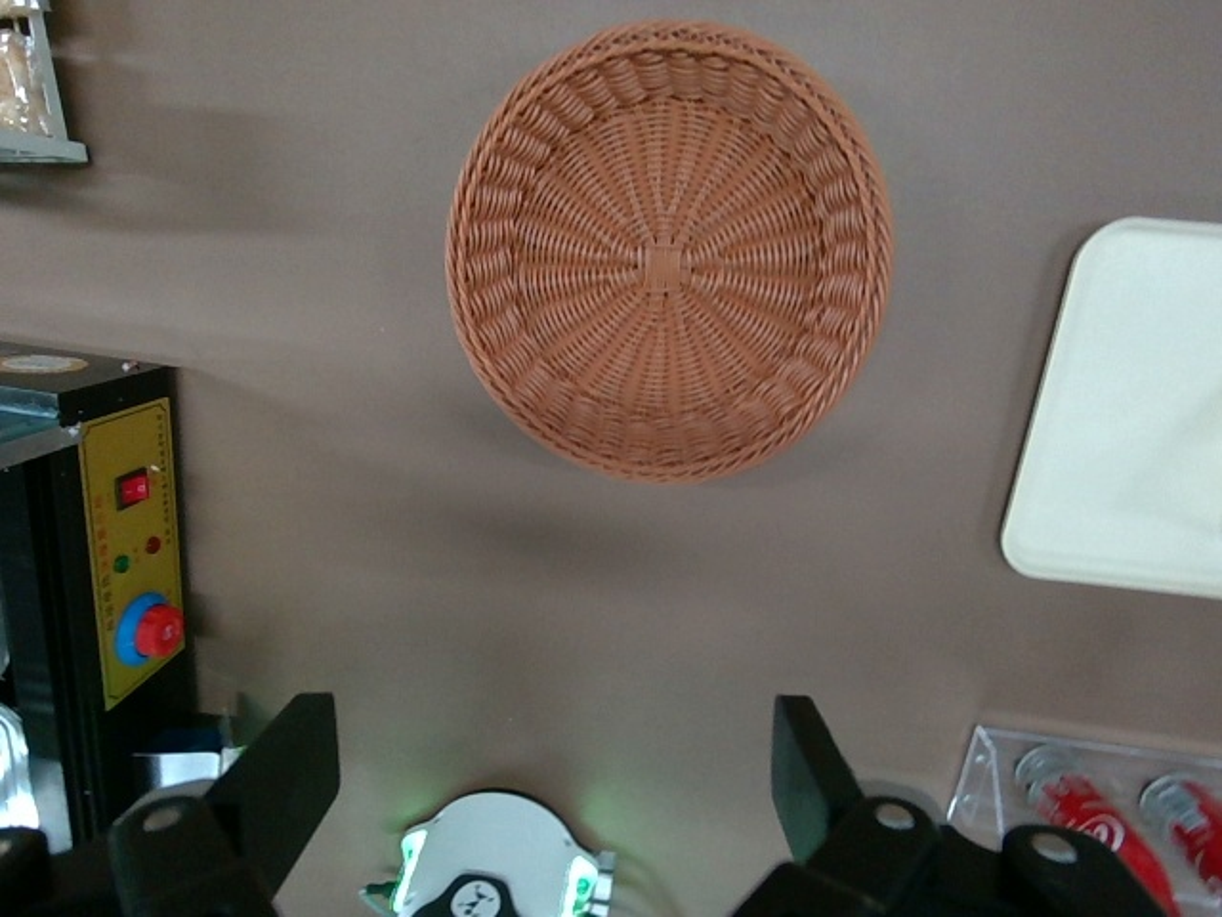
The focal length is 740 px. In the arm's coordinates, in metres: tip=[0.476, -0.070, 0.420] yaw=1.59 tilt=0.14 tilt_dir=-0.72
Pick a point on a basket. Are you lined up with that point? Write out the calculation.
Basket: pixel (669, 251)
Going straight down, the gripper lands at: (650, 391)
Error right in the image ≈ 0.013 m
Error up in the image ≈ 0.102 m
Image right, in the arm's axes = (cos(yaw), sin(yaw)) = (cos(1.59), sin(1.59)) = (-0.019, 1.000)
Image up, in the arm's axes = (-sin(yaw), cos(yaw)) = (-1.000, -0.019)
Move = error right × image right + error up × image up = 0.013 × (-0.019, 1.000) + 0.102 × (-1.000, -0.019) = (-0.102, 0.011) m
New position = tip + move = (0.476, -0.070) + (-0.102, 0.011) = (0.374, -0.059) m
Length of the move = √((-0.102)² + 0.011²) = 0.103 m
Lined up (within 0.02 m)? 0.103 ≥ 0.02, so no
